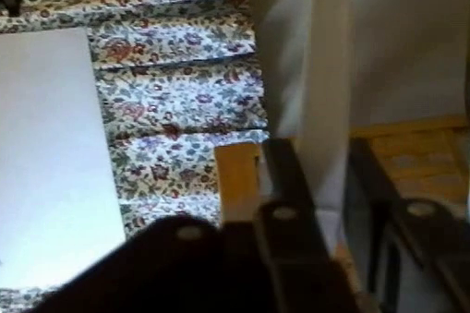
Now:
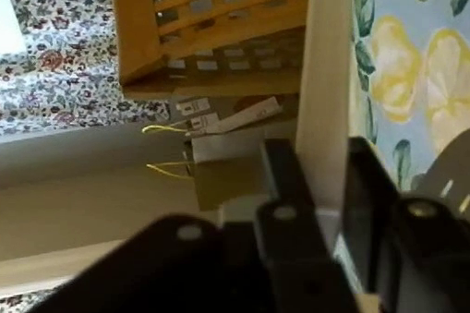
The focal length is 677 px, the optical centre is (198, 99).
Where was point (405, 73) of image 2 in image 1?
out of view
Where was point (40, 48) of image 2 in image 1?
hidden
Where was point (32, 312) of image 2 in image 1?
on the gripper
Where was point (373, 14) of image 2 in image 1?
out of view
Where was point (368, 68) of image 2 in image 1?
out of view
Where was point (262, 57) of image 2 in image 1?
out of view
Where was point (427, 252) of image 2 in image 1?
on the gripper
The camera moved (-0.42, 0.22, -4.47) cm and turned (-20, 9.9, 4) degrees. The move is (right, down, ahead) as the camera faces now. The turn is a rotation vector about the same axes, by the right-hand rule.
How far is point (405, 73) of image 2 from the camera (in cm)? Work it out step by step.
Same point in image 1: out of view, so can't triangulate
Estimated depth ≈ 40.0 cm
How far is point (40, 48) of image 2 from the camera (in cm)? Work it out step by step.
Same point in image 1: hidden, so can't triangulate
Estimated depth ≈ 158.7 cm
